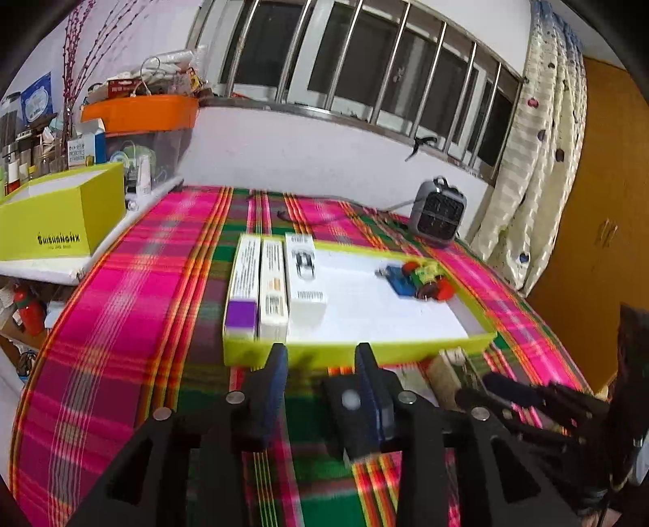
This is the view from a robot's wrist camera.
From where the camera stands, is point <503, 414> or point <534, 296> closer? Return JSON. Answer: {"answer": "point <503, 414>"}
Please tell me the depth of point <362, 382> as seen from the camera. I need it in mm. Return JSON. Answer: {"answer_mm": 96}
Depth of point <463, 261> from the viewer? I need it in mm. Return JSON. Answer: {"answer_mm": 487}
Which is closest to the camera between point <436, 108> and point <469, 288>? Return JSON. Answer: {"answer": "point <469, 288>"}
